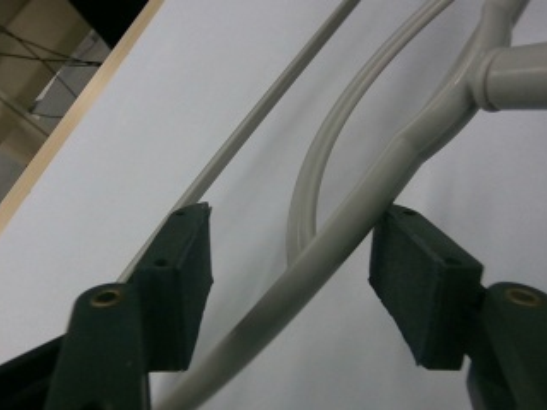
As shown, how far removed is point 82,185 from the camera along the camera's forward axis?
1.068 ft

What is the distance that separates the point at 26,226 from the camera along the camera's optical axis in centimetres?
32.9

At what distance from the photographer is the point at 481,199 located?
6.84 inches

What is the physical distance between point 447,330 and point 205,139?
0.24m

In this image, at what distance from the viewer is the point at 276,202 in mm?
223

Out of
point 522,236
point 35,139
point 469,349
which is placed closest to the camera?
point 469,349

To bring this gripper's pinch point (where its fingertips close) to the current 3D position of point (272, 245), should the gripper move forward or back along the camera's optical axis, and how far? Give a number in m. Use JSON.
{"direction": "forward", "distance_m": 0.095}

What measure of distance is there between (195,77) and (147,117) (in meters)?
0.06

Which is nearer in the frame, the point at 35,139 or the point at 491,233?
the point at 491,233

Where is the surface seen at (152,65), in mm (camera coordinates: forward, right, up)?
(391, -130, 150)

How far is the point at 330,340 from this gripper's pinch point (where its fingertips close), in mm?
80

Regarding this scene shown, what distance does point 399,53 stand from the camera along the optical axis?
0.25 meters

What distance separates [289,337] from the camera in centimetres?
17.6

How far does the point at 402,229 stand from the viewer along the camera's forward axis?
0.287 ft

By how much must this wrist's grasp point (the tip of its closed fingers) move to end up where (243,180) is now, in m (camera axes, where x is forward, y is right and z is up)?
(0.132, -0.027, 0.023)

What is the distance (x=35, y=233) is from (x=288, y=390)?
0.27 metres

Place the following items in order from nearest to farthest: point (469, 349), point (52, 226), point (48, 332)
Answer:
point (469, 349) → point (48, 332) → point (52, 226)

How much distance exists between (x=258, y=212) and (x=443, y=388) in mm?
129

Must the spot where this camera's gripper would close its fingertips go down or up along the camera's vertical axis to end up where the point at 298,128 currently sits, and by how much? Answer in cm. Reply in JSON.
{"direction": "up", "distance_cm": 5.7}

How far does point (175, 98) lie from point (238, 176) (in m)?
0.14

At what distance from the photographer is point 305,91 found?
0.872 feet

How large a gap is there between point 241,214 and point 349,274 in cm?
8.0

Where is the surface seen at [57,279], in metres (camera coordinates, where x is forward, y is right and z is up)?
(0.272, -0.163, -0.056)

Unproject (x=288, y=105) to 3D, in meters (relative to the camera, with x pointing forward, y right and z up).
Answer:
(0.265, 0.010, 0.072)

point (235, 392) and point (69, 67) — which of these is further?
point (69, 67)

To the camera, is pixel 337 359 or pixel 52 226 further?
pixel 52 226

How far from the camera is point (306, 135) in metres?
0.24
